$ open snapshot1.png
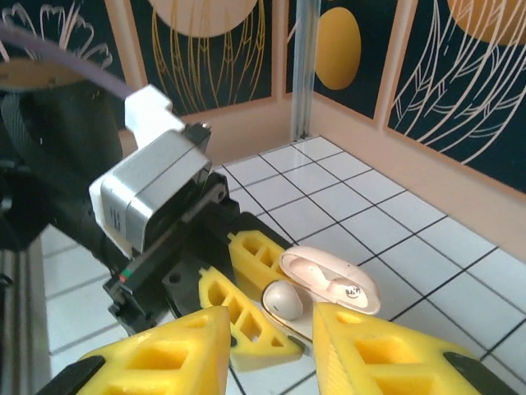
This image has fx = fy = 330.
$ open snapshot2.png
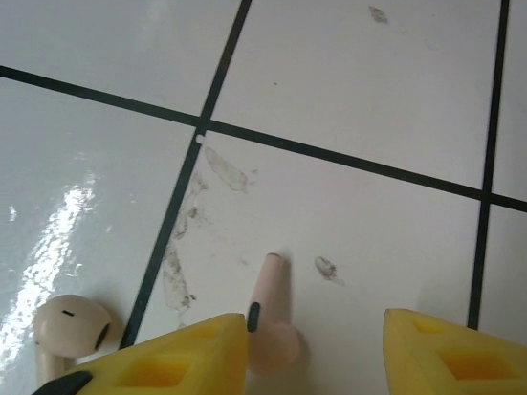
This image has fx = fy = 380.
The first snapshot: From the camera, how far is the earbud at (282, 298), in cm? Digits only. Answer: 15.1
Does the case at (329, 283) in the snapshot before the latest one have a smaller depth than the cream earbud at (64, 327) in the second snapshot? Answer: Nope
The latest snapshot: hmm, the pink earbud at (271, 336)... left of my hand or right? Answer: left
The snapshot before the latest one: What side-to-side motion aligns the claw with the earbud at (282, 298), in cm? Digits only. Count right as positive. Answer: +0.7
